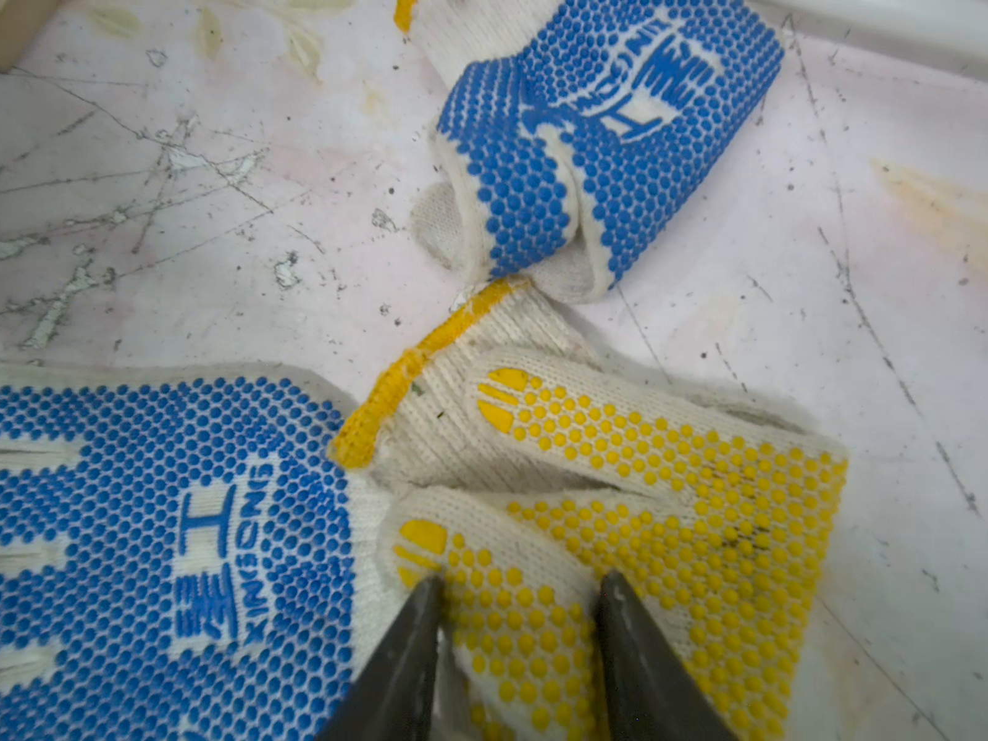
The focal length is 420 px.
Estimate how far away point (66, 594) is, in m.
0.122
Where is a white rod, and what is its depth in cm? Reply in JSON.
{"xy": [967, 37], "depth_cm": 13.9}
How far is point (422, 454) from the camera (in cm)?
11.1
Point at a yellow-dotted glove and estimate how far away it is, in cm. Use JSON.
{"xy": [658, 487], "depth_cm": 10.6}
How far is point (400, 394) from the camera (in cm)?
10.8
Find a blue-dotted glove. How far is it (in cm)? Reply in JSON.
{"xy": [588, 127], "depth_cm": 11.9}
